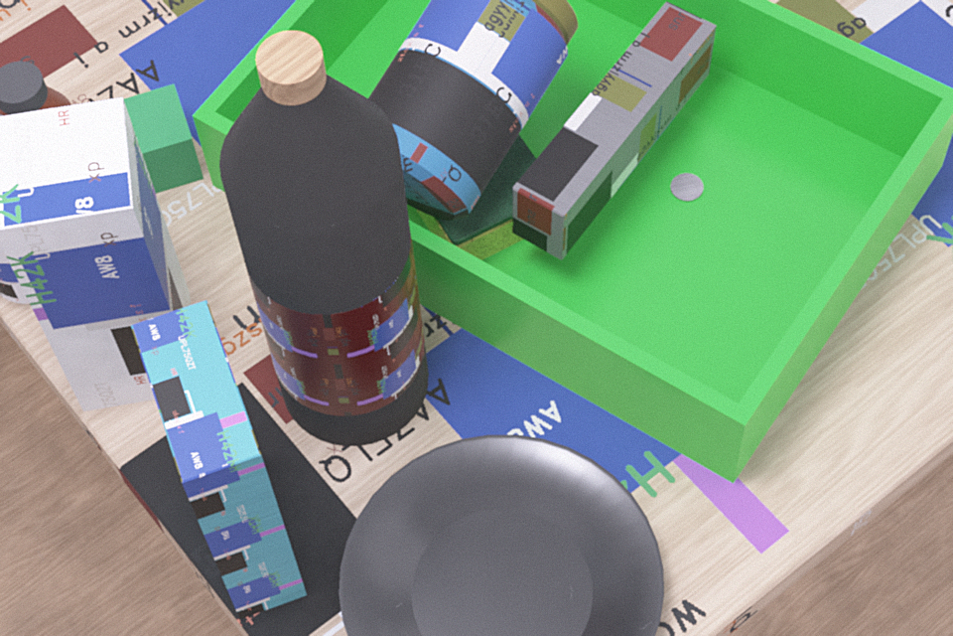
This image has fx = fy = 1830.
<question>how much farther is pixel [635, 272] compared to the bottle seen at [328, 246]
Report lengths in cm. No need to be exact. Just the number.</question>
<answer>24</answer>
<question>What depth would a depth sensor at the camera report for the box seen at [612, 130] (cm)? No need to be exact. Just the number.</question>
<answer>107</answer>
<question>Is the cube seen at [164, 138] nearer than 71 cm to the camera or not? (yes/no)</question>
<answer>no</answer>
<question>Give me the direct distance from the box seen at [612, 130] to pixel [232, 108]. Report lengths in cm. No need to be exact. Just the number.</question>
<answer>23</answer>
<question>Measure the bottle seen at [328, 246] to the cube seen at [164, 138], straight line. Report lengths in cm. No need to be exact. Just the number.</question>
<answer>29</answer>
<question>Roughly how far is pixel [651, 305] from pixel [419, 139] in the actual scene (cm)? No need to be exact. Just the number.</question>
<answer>18</answer>
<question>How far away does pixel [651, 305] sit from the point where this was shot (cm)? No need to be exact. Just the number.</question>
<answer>111</answer>
